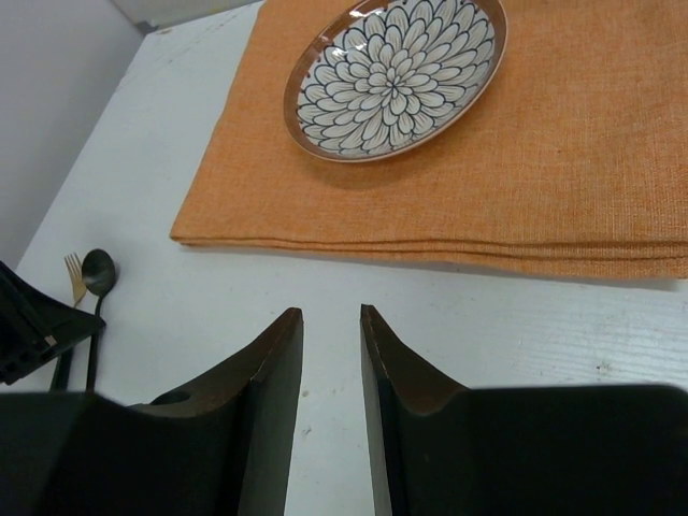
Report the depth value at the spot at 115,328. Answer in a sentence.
Measured from the camera, the spot at 115,328 is 45.0 cm away.
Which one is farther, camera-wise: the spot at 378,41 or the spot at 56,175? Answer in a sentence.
Of the spot at 378,41 and the spot at 56,175, the one with the larger depth is the spot at 56,175.
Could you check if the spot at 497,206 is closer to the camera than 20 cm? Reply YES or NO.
NO.
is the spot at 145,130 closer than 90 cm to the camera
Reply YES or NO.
YES.
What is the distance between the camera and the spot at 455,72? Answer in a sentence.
The image puts the spot at 455,72 at a depth of 36.4 cm.
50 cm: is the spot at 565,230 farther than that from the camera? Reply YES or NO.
NO.
